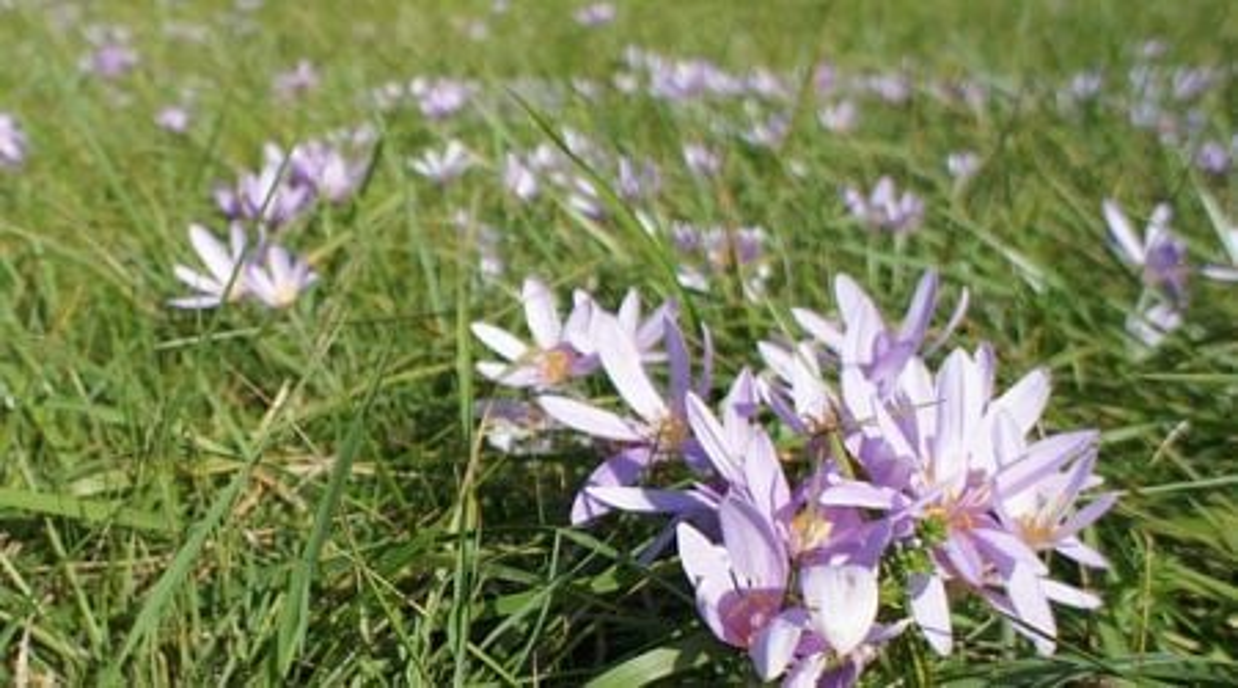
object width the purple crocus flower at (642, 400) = 63mm
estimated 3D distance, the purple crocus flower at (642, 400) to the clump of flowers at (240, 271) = 300mm
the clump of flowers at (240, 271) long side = 75mm
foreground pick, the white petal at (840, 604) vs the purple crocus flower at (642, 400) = the white petal
